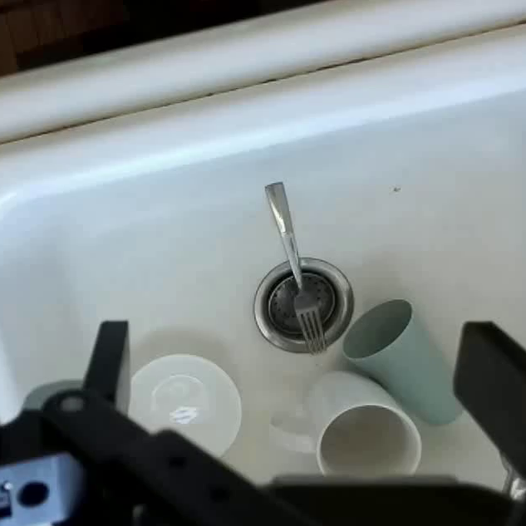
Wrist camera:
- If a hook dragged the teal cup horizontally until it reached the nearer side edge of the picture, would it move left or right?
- Right
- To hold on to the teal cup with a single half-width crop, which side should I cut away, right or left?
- Left
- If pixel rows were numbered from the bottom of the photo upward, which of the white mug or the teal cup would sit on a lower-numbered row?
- The white mug
